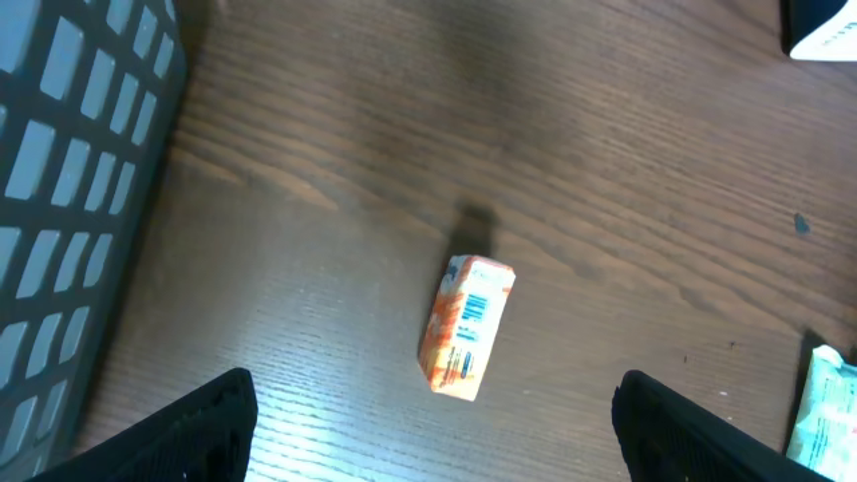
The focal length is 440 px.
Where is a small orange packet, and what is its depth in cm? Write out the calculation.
Pixel: (477, 281)
Edge pixels: (441, 392), (485, 257)
Size in the image = √((485 - 441)² + (392 - 257)²) = 142 px
Physical size ≈ 7.4 cm
Depth = focal length · physical size / size in the image = 440 · 7.4 / 142 = 22.9 cm
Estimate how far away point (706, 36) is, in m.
0.32
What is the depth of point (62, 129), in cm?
15.4
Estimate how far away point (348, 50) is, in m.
0.28
